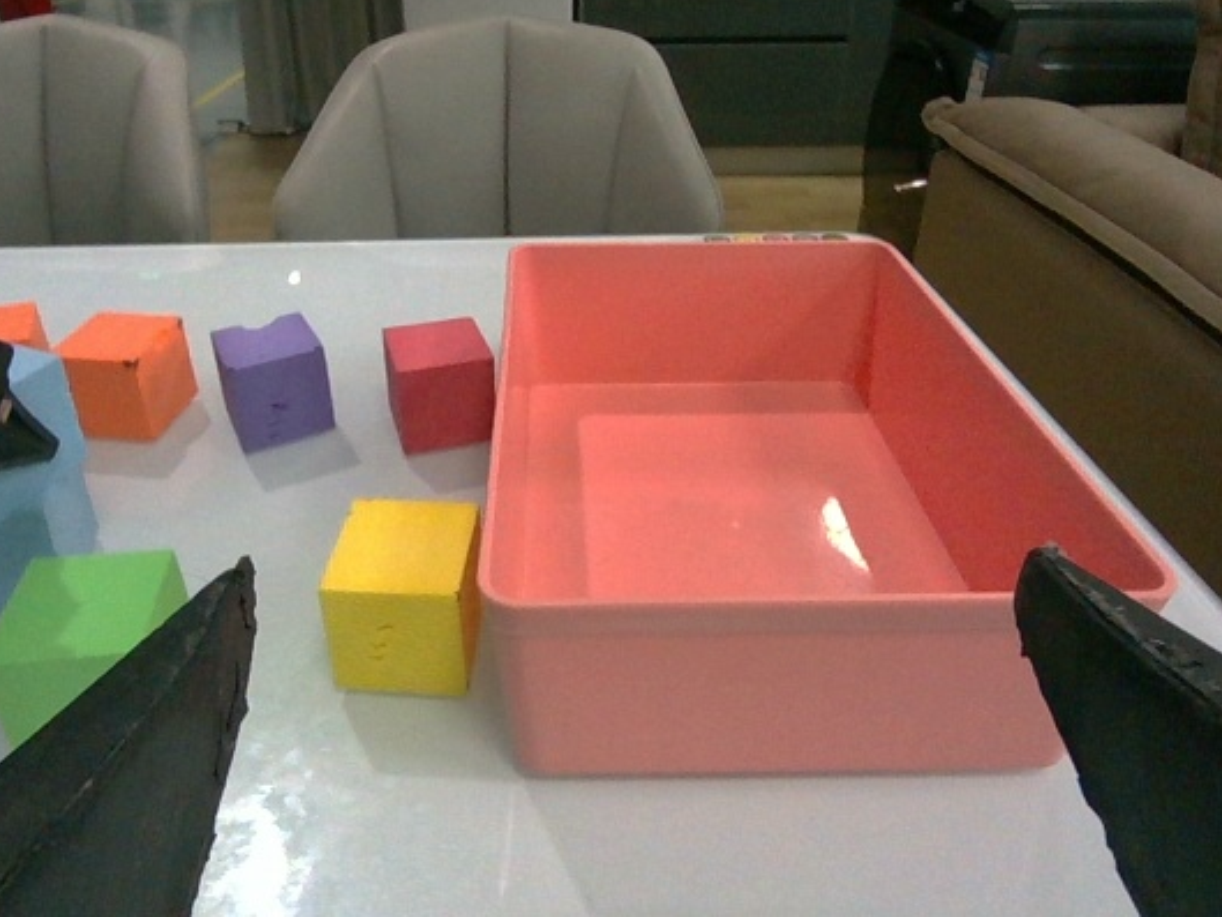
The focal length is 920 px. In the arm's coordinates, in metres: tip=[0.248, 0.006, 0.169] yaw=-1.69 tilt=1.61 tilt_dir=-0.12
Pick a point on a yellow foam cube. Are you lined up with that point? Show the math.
Yellow foam cube: pixel (400, 604)
Where the gripper would land, going straight down: below the image
Error right in the image ≈ -0.065 m
Error up in the image ≈ 0.214 m
Image right, in the arm's axes = (cos(yaw), sin(yaw)) = (cos(-1.69), sin(-1.69)) = (-0.119, -0.993)
Image up, in the arm's axes = (-sin(yaw), cos(yaw)) = (0.993, -0.119)
Move = error right × image right + error up × image up = -0.065 × (-0.119, -0.993) + 0.214 × (0.993, -0.119) = (0.220, 0.039) m
Target = tip + move = (0.248, 0.006) + (0.220, 0.039) = (0.468, 0.045) m
Distance to move = √(0.220² + 0.039²) = 0.223 m
Lined up (within 0.02 m)? 0.223 ≥ 0.02, so no
